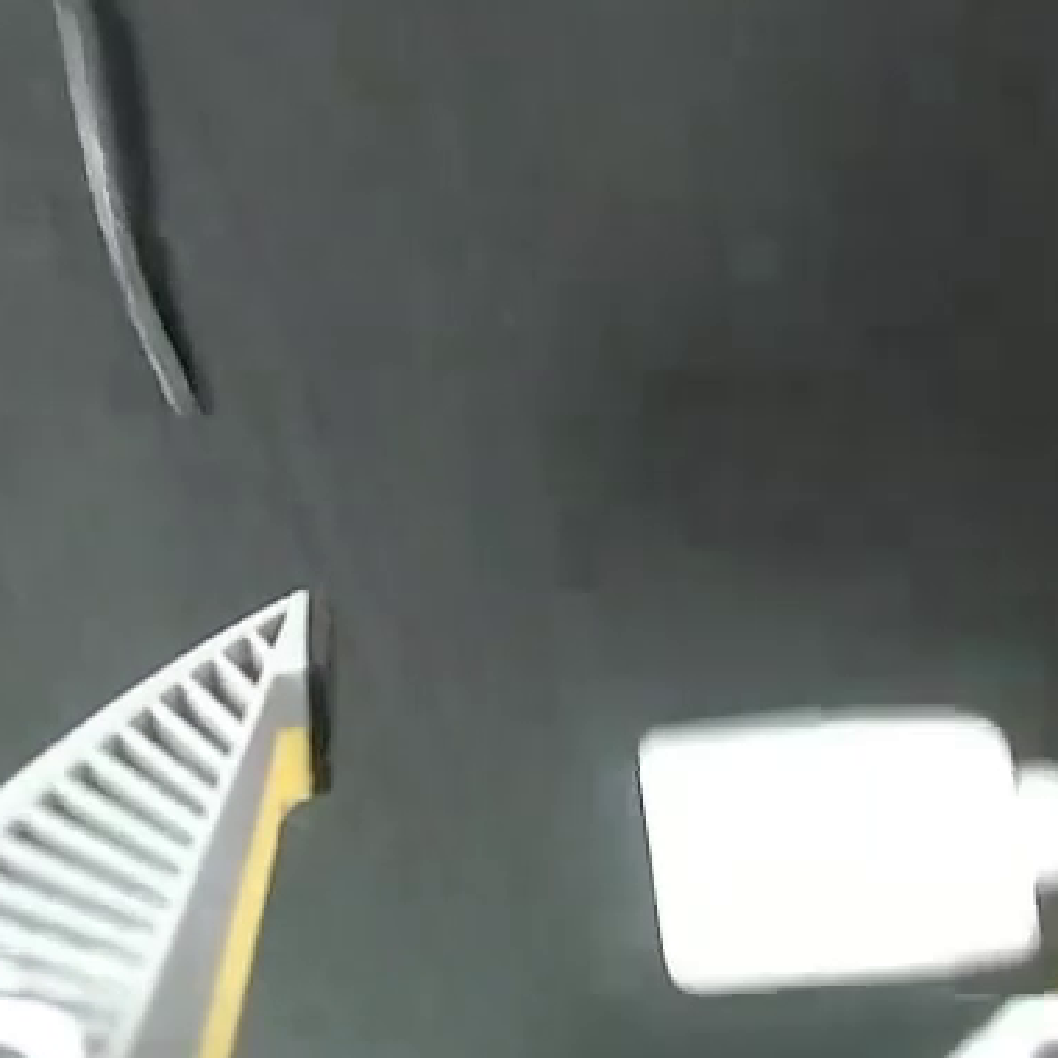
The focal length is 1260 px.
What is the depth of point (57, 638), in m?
0.203
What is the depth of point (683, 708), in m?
0.192
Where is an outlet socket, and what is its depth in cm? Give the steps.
Pixel: (836, 842)
Edge pixels: (853, 715), (871, 981)
Span in the image = sqrt((871 - 853)**2 + (981 - 715)**2) = 267 px
Actual span ~ 3.8 cm
Distance from the camera = focal length * actual span / span in the image = 1260 * 3.8 / 267 = 17.9 cm
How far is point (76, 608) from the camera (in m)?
0.203
